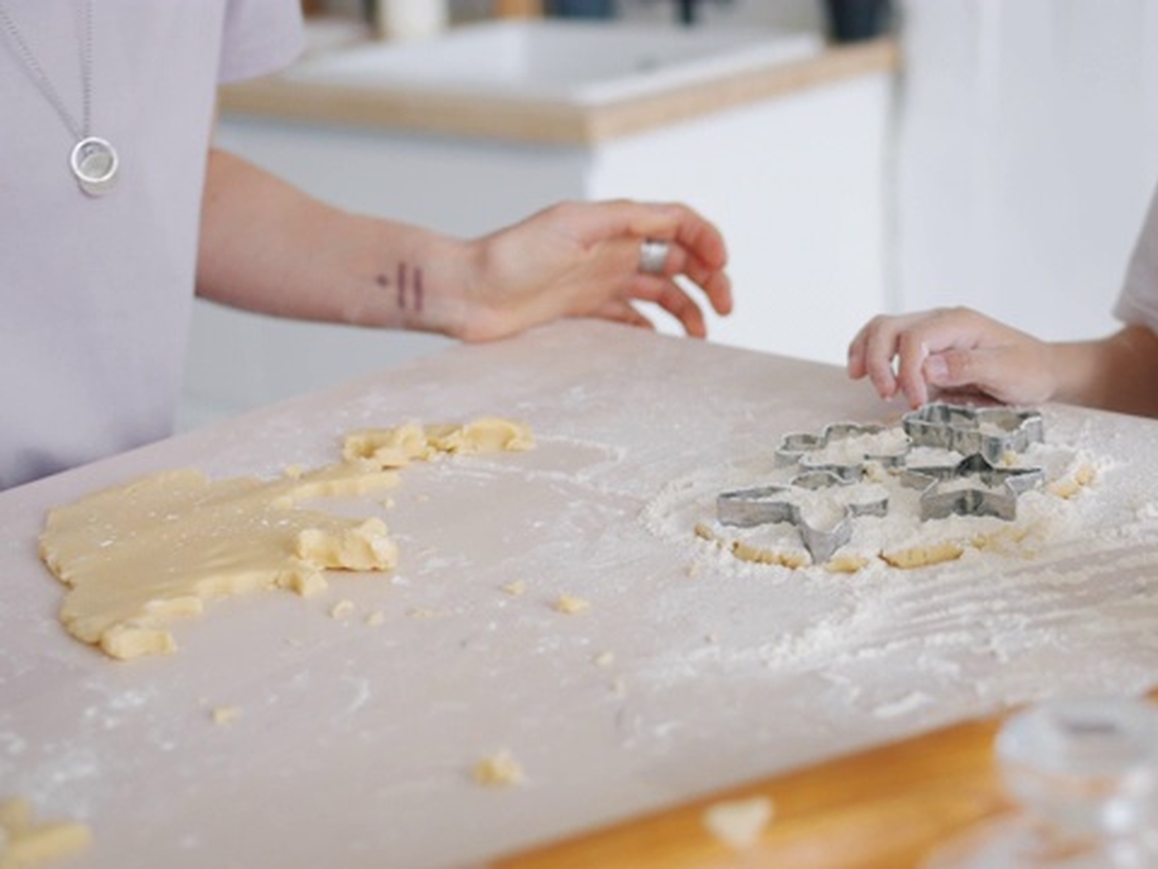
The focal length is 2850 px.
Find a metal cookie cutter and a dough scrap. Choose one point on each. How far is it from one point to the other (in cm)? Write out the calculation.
Metal cookie cutter: at (792, 512), depth ≈ 133.0 cm
Dough scrap: at (227, 537), depth ≈ 134.7 cm
Difference across the image ≈ 26.7 cm
Depth difference = 134.7 - 133.0 = 1.7 cm
Total distance = √(difference across the image² + depth difference²) = √(26.7² + 1.7²) = 26.8 cm
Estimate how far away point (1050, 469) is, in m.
1.384
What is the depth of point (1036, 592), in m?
1.250
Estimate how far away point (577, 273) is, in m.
1.696
